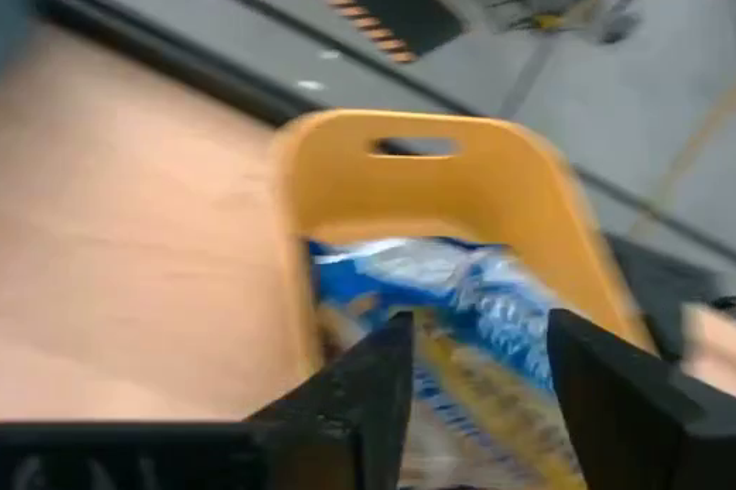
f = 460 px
The yellow tub at pixel [411, 171] sits on which side of the fingers, left or right? Answer: Left.
I'd like the distance from the camera to the yellow tub at pixel [411, 171]. Answer: Roughly 23.7 centimetres from the viewpoint.
Which vertical adjustment, up or down in the camera picture, aims the jaws straight at the yellow tub at pixel [411, 171]? Answer: It's up.
